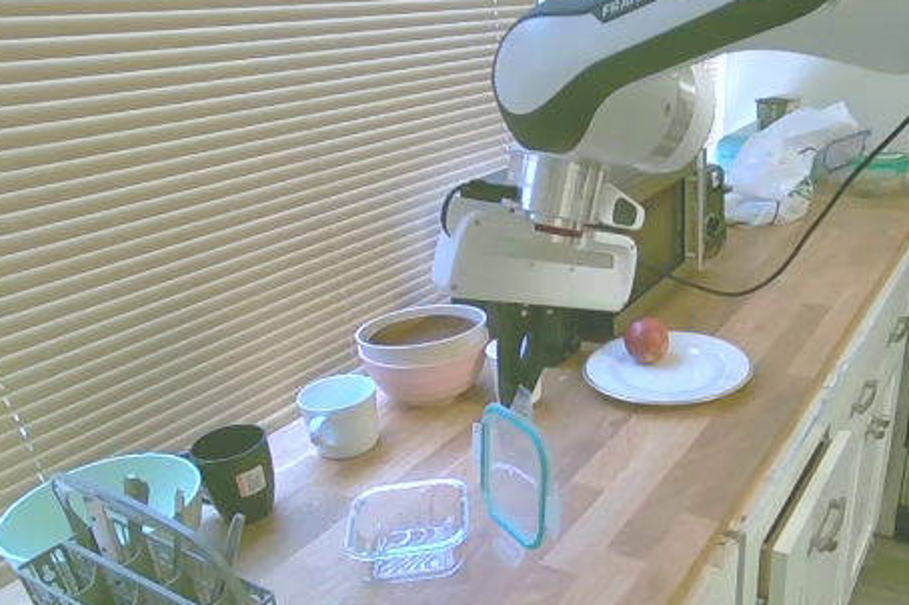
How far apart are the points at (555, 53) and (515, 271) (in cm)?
20.9
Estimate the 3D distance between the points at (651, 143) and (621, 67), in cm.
10.1
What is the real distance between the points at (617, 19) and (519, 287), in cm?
25.7
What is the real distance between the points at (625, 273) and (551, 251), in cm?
8.7
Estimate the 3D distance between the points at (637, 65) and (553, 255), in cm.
24.0
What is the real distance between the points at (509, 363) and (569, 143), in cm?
23.9
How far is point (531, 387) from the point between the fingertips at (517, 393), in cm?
1.6
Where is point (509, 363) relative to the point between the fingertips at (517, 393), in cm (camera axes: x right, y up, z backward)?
-0.7, 2.8, 1.5
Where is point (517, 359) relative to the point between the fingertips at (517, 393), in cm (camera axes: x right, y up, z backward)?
0.1, 3.1, 2.6
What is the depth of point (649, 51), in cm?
47.5
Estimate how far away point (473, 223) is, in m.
0.645
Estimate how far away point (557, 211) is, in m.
0.663
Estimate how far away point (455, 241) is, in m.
0.646
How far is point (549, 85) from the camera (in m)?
0.520
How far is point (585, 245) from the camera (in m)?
0.719
